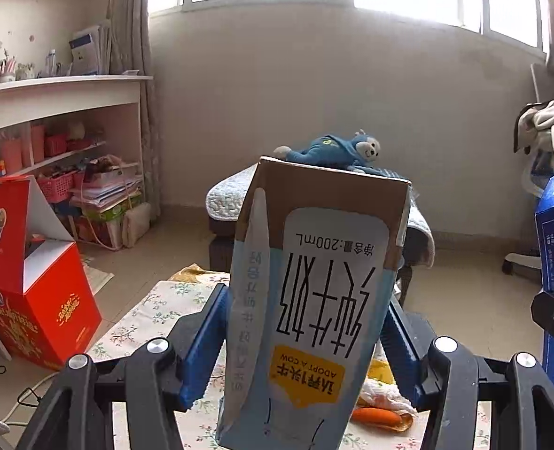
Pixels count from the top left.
Compute the depth of the spot at pixel (463, 385) in camera coordinates. No need to be exact.
Answer:
Somewhere near 54mm.
For this image, determine the depth of the floral table at (157, 315). No need to be exact.
Answer:
476mm, roughly.
distance from the floral table at (157, 315) to the spot at pixel (463, 385)? No need to be exact.
Answer:
About 512mm, straight-line.
Where along the depth axis is the spot at pixel (373, 409), counting from the camera? No need to be exact.
Answer:
Around 296mm.
Can you tell how far the spot at pixel (210, 163) is from the camera? No need to be exact.
Answer:
Approximately 1303mm.
Find the depth of the spot at pixel (466, 278). No need to be exact.
Answer:
It's roughly 1008mm from the lens.
If I'm looking through this camera, how far away is the spot at pixel (355, 111)? No need to be exact.
Answer:
Depth: 1098mm.
Please estimate how far the spot at pixel (210, 163) lies from the spot at pixel (160, 268). No need to be exact.
Answer:
I get 533mm.
